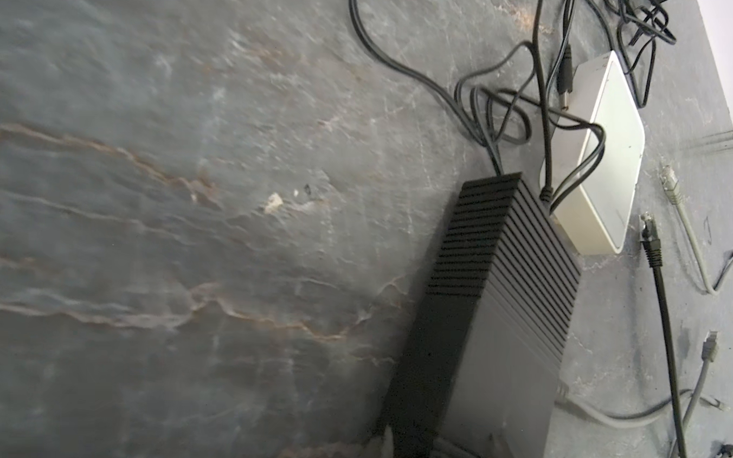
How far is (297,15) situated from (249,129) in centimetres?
3.8

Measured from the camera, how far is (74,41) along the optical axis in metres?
0.092

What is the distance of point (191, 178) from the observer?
101mm

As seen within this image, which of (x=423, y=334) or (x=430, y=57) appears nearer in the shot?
(x=423, y=334)

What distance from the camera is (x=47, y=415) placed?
83 mm

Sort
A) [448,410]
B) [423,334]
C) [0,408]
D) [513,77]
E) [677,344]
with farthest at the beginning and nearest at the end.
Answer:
[677,344]
[513,77]
[423,334]
[448,410]
[0,408]

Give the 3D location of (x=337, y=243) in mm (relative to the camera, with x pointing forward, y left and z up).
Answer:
(121, 8, -5)

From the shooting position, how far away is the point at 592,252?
0.203 m

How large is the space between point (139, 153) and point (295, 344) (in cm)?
5.9

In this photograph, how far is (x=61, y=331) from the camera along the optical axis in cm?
8.6

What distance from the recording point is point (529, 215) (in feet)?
0.442

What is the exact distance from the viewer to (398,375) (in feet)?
0.390

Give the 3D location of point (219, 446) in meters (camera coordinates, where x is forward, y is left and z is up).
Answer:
(0.098, 0.036, -0.052)

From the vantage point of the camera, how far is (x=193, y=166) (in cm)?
10.2

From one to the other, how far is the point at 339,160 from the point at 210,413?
0.076 metres

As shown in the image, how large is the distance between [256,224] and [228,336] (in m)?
0.028

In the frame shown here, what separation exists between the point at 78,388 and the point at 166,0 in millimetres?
85

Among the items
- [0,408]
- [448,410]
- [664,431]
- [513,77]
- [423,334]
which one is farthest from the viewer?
[664,431]

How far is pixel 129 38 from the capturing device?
0.097 metres

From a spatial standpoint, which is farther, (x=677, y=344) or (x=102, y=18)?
(x=677, y=344)

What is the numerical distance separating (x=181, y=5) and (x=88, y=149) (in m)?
0.040

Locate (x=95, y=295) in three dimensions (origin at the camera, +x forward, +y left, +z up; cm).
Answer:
(8.9, 5.6, -1.4)

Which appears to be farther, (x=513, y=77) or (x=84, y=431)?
(x=513, y=77)
